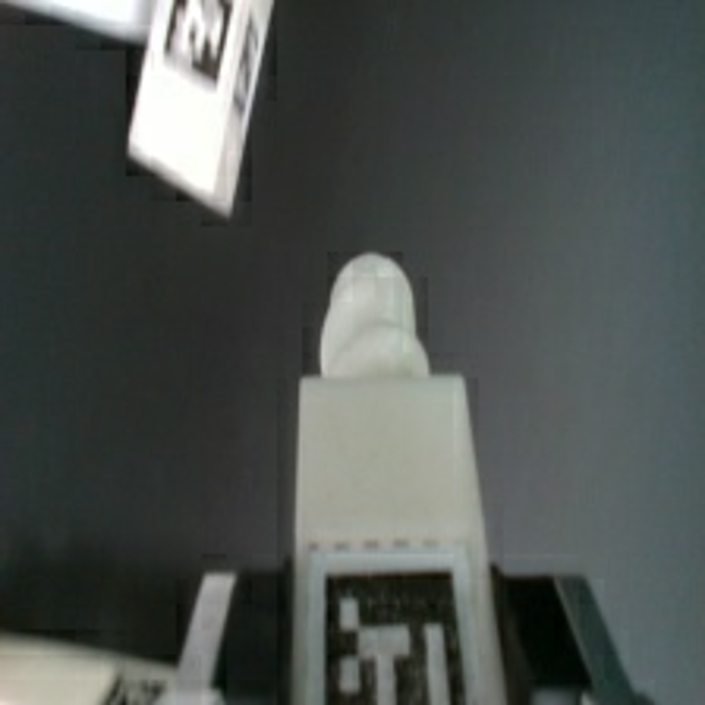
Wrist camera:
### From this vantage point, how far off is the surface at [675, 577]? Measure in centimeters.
21.4 centimeters, roughly.

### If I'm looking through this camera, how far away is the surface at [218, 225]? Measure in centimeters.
20.8 centimeters, roughly.

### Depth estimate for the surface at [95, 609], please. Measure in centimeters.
Close to 20.4 centimeters.

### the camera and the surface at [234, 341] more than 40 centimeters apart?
Nope.

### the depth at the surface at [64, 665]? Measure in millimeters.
Roughly 197 millimeters from the viewpoint.

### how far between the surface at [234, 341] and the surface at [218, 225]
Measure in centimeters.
Around 2.8 centimeters.

